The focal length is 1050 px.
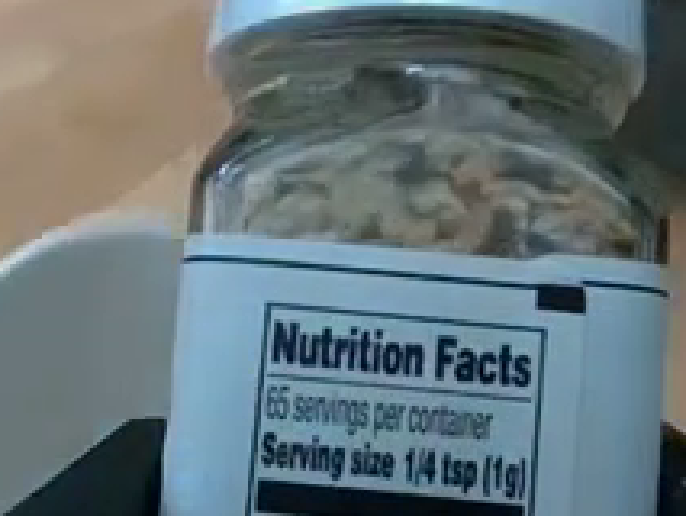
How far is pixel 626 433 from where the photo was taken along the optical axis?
0.087 metres

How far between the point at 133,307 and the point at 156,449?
47 mm

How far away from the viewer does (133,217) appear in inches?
10.59

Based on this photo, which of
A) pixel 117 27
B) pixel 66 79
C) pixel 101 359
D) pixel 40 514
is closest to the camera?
pixel 40 514

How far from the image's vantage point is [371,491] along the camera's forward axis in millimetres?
84

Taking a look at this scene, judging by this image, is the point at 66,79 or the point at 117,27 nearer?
the point at 66,79

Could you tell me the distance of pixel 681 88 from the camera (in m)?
0.326

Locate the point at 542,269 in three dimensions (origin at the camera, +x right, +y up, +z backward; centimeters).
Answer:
(1.6, -0.1, -8.7)

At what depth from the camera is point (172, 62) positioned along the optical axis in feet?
1.090

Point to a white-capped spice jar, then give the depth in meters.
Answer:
(417,343), 0.085 meters

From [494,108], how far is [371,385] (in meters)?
0.026

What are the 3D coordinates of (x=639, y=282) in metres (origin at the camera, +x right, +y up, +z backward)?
(0.024, -0.002, -0.089)

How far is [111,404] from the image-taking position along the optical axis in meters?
0.140

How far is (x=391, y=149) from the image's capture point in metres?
0.089

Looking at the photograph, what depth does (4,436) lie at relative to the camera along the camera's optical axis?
128 millimetres

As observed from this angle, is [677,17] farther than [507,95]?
Yes
